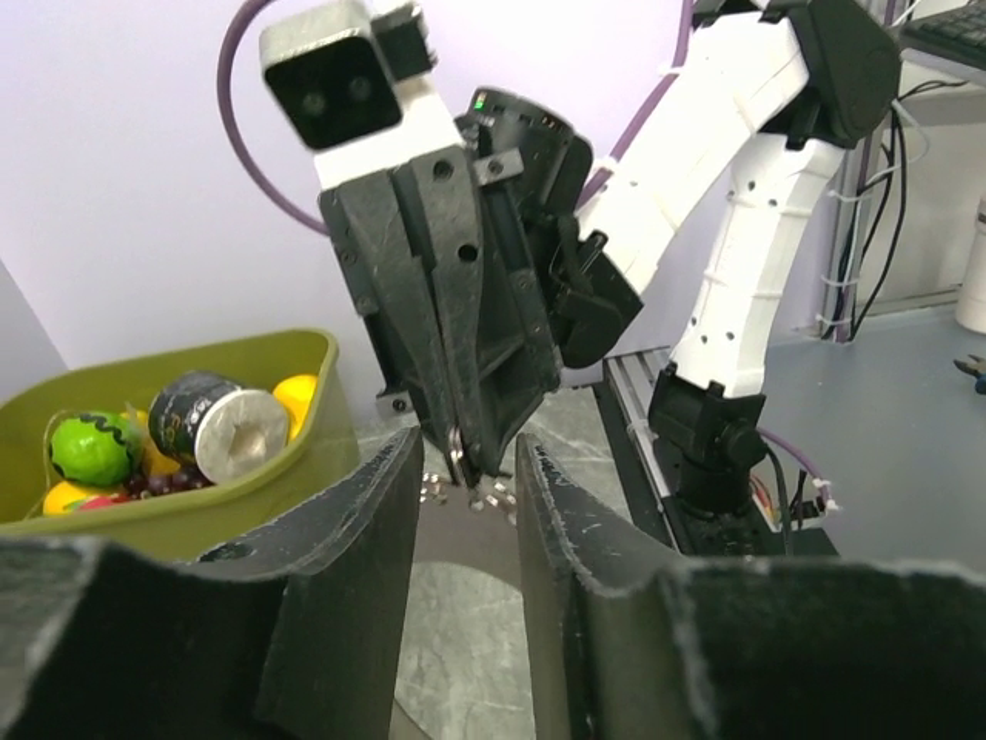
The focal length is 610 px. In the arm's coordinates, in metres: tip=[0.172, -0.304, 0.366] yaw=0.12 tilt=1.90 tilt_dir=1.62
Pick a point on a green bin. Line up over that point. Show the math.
Green bin: at (179, 524)
Going straight down, the gripper lands: below the image
Gap right in the image ≈ -0.291 m
Gap up in the image ≈ 0.223 m
Image right, in the arm's axes = (cos(yaw), sin(yaw)) = (cos(0.12), sin(0.12)) = (0.993, 0.120)
Image up, in the arm's axes = (-sin(yaw), cos(yaw)) = (-0.120, 0.993)
Move = gap right × image right + gap up × image up = -0.291 × (0.993, 0.120) + 0.223 × (-0.120, 0.993) = (-0.316, 0.187) m
Goal = tip + move = (0.172, -0.304) + (-0.316, 0.187) = (-0.144, -0.117) m
Length of the move = √((-0.316)² + 0.187²) = 0.367 m
Lined up before the move (within 0.02 m)? 0.367 ≥ 0.02, so no
